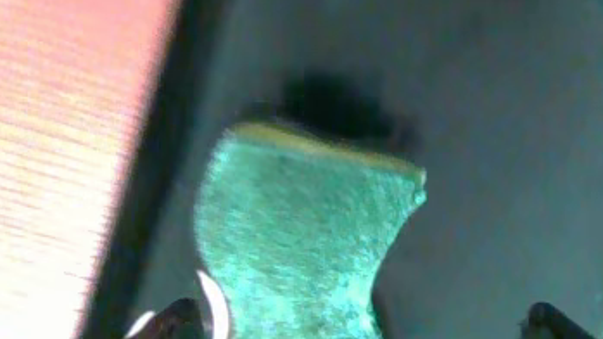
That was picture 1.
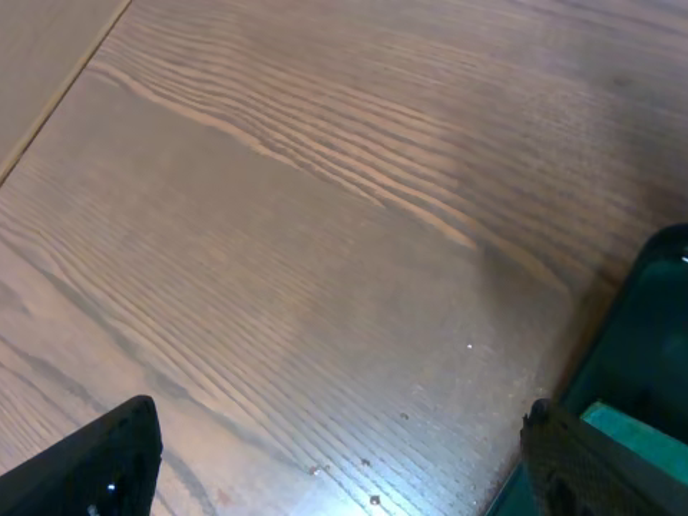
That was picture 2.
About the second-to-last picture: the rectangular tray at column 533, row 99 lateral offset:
right: 6 cm
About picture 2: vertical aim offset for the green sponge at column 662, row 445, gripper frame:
down: 11 cm
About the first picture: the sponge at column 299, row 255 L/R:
left
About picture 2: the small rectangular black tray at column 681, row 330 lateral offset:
right: 19 cm
